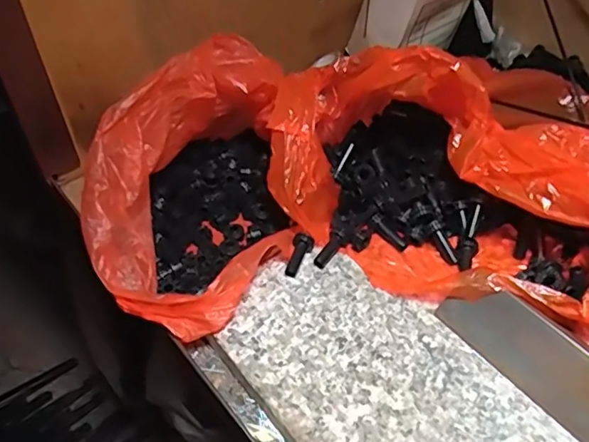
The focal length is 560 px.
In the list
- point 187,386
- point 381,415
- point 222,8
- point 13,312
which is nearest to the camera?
point 381,415

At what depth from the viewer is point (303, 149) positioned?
0.47 meters

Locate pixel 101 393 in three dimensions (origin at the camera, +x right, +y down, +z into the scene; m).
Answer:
(-0.404, 0.360, 1.170)

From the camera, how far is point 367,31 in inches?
24.72

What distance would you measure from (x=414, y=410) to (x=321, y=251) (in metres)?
0.15

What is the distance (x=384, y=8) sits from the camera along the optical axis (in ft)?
1.99

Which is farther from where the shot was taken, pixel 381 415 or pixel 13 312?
pixel 13 312

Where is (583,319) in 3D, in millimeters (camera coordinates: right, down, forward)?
(201, 68, 389)

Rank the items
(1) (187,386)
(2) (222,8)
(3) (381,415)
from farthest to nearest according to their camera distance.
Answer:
(1) (187,386)
(2) (222,8)
(3) (381,415)

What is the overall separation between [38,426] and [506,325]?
105.4 cm

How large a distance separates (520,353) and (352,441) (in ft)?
0.45

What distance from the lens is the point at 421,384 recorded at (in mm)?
400

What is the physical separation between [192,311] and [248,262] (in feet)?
0.19

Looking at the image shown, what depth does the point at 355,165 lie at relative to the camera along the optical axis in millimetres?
519

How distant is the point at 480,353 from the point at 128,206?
306 mm

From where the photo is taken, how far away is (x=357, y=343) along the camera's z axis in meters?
0.42

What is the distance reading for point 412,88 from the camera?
1.488 ft

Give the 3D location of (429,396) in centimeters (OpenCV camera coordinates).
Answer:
(9.5, 12.4, 39.4)

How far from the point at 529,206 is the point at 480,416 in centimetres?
15.9

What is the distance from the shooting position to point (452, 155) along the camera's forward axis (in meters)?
0.46

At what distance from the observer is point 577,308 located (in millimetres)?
393

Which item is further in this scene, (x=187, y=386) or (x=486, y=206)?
(x=187, y=386)

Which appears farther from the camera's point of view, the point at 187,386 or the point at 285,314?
the point at 187,386
